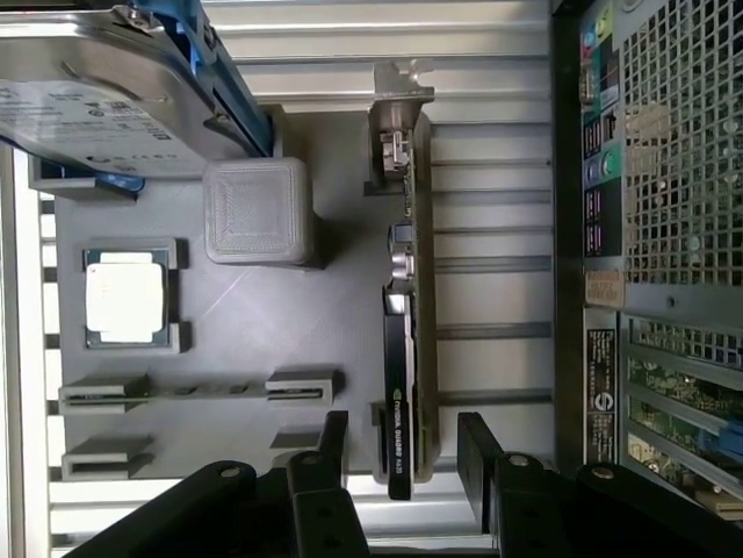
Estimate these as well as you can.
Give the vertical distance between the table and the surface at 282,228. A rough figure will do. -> Approx. 14 cm.
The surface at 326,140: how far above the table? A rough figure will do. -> Approx. 0 cm.
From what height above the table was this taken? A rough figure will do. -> Approx. 27 cm.
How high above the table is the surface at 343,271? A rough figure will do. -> Approx. 0 cm.
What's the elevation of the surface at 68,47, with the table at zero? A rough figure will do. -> Approx. 14 cm.
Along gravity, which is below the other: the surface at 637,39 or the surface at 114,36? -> The surface at 637,39.
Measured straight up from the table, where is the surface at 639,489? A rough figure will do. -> Approx. 17 cm.
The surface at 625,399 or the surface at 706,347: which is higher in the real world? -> The surface at 706,347.
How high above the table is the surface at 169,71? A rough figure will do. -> Approx. 13 cm.
